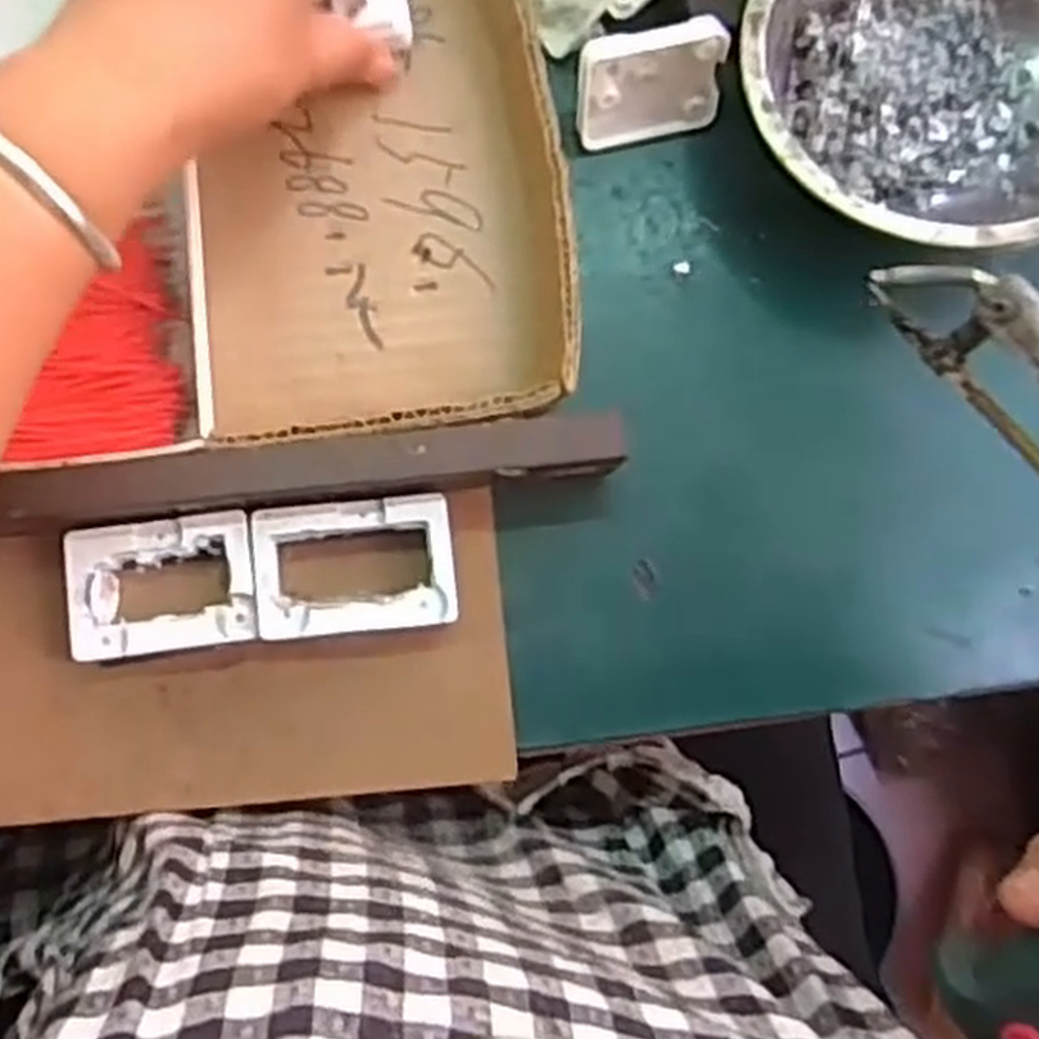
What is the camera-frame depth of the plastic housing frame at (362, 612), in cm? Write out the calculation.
Edge pixels: (252, 575), (454, 557)
Physical size parallel to the image plane ≈ 6.3 cm
Size in pixels = √((454 - 252)² + (575 - 557)²) = 203 px
Focal length ≈ 1100 px
Distance from the camera = focal length · physical size / size in pixels = 1100 · 6.3 / 203 = 34.1 cm
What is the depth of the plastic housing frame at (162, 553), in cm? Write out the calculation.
Edge pixels: (65, 600), (253, 578)
Physical size parallel to the image plane ≈ 5.9 cm
Size in pixels = √((253 - 65)² + (600 - 578)²) = 189 px
Distance from the camera = focal length · physical size / size in pixels = 1100 · 5.9 / 189 = 34.3 cm
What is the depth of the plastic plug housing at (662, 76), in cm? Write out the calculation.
Edge pixels: (577, 84), (720, 84)
Physical size parallel to the image plane ≈ 4.8 cm
Size in pixels = 720 - 577 = 143 px
Distance from the camera = focal length · physical size / size in pixels = 1100 · 4.8 / 143 = 36.9 cm
